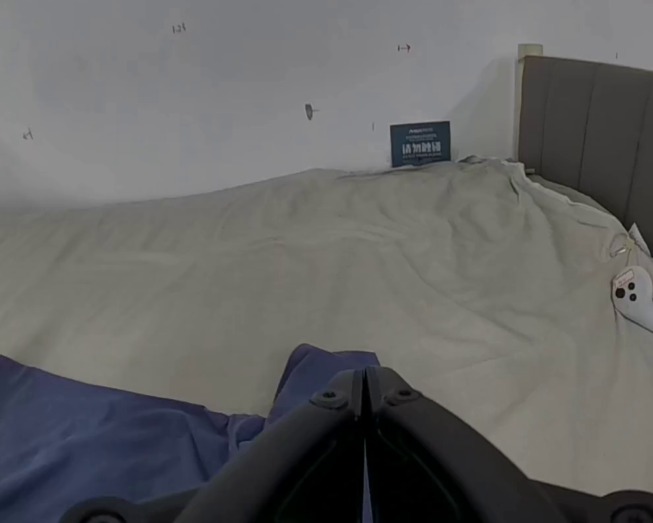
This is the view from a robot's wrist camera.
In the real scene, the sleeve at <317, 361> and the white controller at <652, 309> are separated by 41.0 cm, point to point.
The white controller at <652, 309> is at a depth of 33.9 cm.
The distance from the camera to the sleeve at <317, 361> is 40.1 cm.
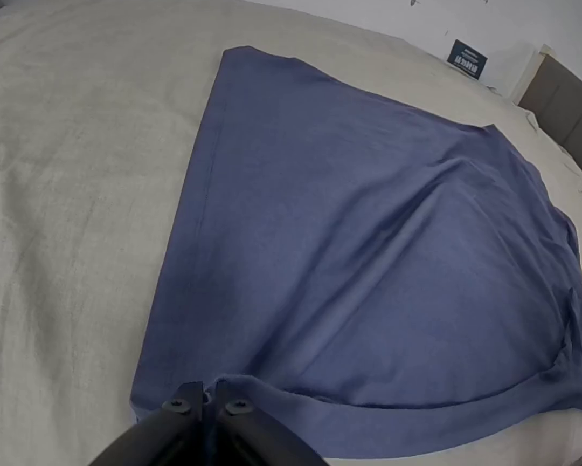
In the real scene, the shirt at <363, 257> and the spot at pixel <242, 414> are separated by 17.5 cm, point to point.
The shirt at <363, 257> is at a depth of 23.6 cm.
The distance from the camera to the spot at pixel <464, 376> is 20.6 cm.
